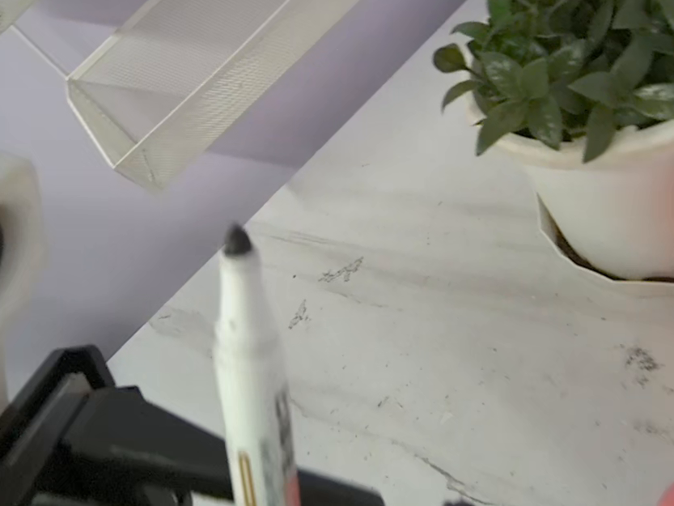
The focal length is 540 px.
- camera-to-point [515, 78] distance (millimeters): 232
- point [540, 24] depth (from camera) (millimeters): 243
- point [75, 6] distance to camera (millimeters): 494
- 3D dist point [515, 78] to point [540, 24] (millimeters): 33
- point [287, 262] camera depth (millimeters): 552
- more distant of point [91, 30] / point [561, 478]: point [91, 30]
